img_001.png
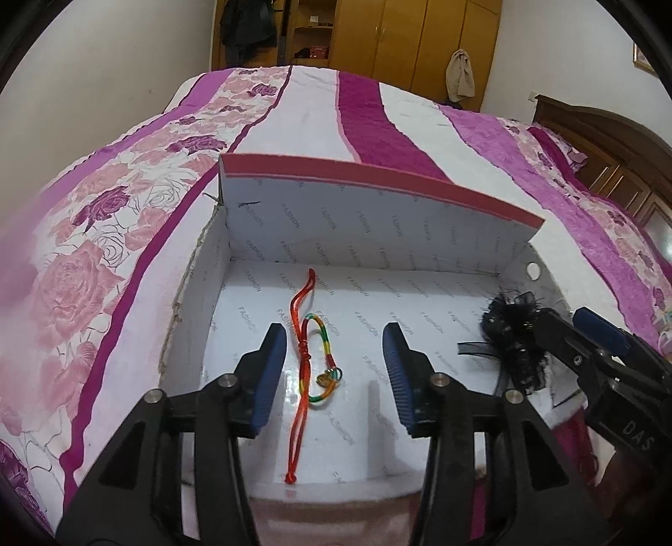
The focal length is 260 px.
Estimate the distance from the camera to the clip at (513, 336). 0.143 m, roughly.
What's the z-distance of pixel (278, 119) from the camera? The camera is 0.541 m from pixel (278, 119).
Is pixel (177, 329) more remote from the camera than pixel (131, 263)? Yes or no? no
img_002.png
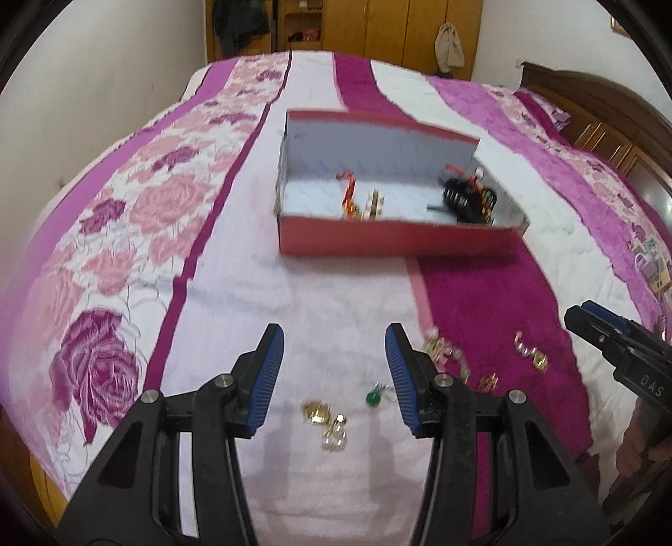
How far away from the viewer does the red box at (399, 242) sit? Close to 0.217 m.
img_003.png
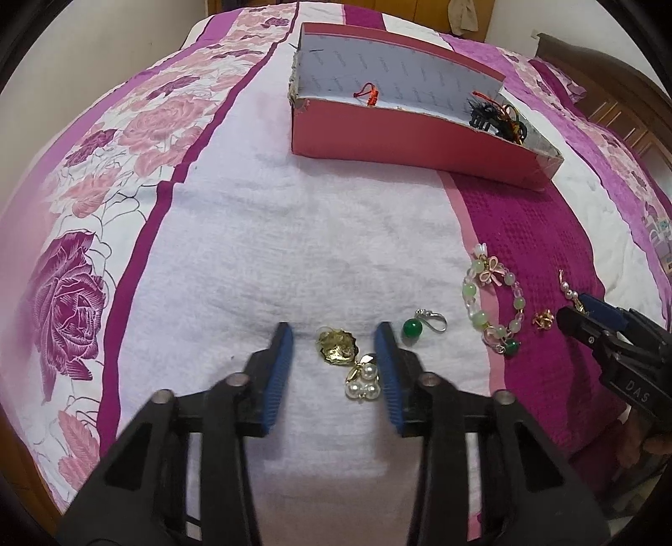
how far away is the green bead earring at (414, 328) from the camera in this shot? I'd say 0.116 m.
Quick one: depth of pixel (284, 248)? 0.132 m.
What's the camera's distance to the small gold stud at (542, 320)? The small gold stud at (542, 320) sits about 0.120 m away.
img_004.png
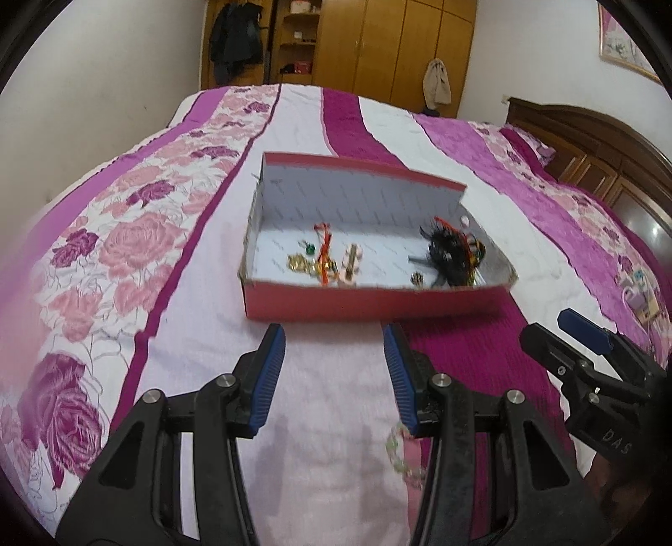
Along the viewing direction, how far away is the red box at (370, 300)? 0.193 m or so.
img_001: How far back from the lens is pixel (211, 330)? Approximately 0.147 m.
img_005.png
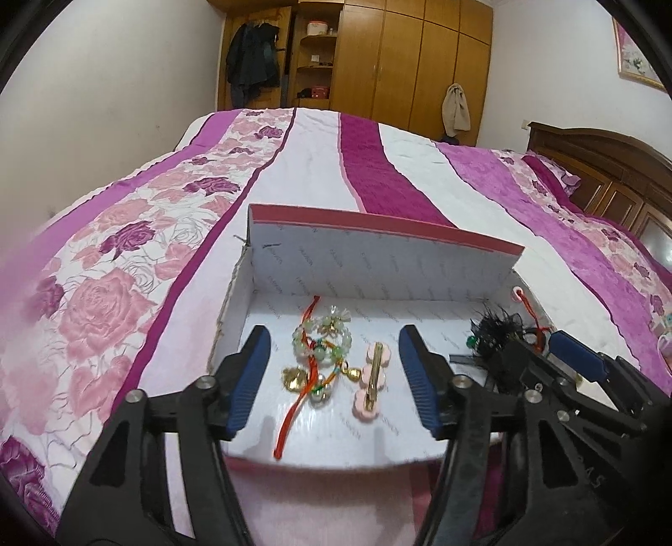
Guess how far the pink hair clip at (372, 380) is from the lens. 0.162 m.
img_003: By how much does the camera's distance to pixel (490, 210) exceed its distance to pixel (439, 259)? My estimate is 0.028 m.
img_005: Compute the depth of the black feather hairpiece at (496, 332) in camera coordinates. The black feather hairpiece at (496, 332) sits about 0.177 m away.
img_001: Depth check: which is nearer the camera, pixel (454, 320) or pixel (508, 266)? Looks like pixel (454, 320).
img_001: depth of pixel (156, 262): Depth: 0.173 m.
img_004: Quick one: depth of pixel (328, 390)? It's about 0.167 m away.
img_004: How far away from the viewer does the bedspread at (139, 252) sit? About 0.235 m from the camera.
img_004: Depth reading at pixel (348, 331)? 0.207 m from the camera.
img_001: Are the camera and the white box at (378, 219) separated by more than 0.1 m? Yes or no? yes
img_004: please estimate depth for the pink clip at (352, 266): Depth: 0.253 m.
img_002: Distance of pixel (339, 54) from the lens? About 0.936 m from the camera.
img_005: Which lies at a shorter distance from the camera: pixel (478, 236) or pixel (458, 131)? Pixel (478, 236).
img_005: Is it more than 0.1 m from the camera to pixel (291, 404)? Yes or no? yes
